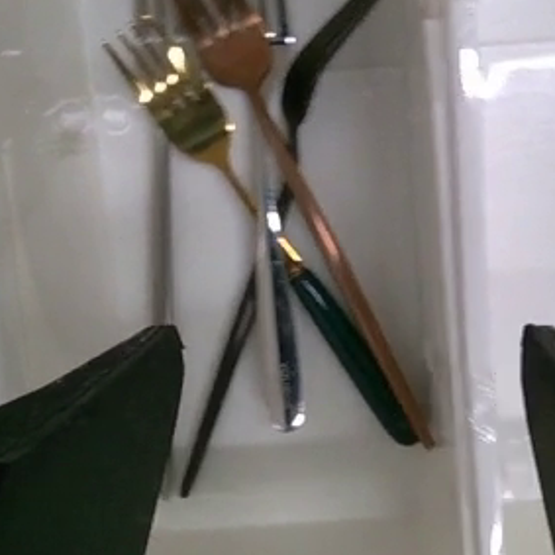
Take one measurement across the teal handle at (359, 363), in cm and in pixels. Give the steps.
True span ≈ 8.4 cm
Edge pixels: (298, 269), (413, 445)
Span in pixels = √((413 - 298)² + (445 - 269)²) = 210 px
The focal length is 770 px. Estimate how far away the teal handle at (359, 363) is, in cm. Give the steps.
Depth = focal length · true span / span in pixels = 770 · 8.4 / 210 = 30.8 cm
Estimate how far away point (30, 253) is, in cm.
24.0
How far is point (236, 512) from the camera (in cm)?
31.8
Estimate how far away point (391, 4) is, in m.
0.289
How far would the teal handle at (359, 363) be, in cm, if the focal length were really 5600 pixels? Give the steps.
Depth = focal length · true span / span in pixels = 5600 · 8.4 / 210 = 224.0 cm
